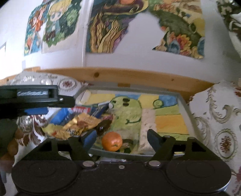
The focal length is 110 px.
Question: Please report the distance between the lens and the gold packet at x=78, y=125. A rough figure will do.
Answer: 24 centimeters.

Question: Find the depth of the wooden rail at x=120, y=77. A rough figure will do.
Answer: 41 centimeters.

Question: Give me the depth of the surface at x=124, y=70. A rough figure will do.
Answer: 40 centimeters.

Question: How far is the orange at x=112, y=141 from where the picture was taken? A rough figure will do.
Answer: 18 centimeters.

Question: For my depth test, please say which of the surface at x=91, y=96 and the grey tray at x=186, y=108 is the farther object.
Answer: The surface at x=91, y=96.

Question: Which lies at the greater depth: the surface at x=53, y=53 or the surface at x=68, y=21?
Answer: The surface at x=53, y=53.

